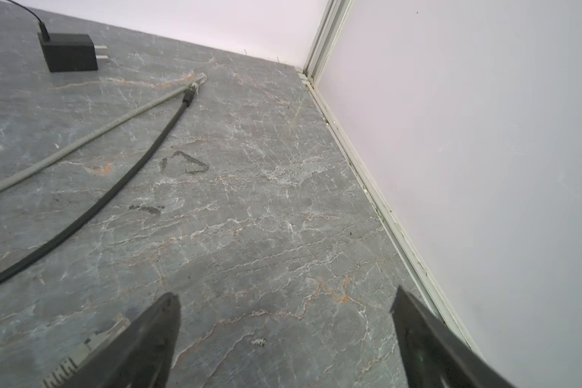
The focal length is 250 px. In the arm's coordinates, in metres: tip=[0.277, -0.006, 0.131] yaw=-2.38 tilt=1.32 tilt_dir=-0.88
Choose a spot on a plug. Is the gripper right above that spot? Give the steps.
Plug: pixel (68, 49)
Spot straight below the gripper: (232, 377)
Error right in the picture ≈ -0.243 m
Error up in the picture ≈ 0.271 m
Picture right, in the arm's axes = (cos(yaw), sin(yaw)) = (cos(-2.38), sin(-2.38)) = (-0.724, -0.690)
Picture up, in the arm's axes = (-sin(yaw), cos(yaw)) = (0.690, -0.724)
Move = error right * picture right + error up * picture up = -0.243 * (-0.724, -0.690) + 0.271 * (0.690, -0.724) = (0.363, -0.029) m
New position = tip + move = (0.277, -0.006) + (0.363, -0.029) = (0.640, -0.035) m
Length of the move = sqrt(0.363^2 + (-0.029)^2) = 0.364 m
Lined up (within 0.02 m)? 0.364 >= 0.02, so no
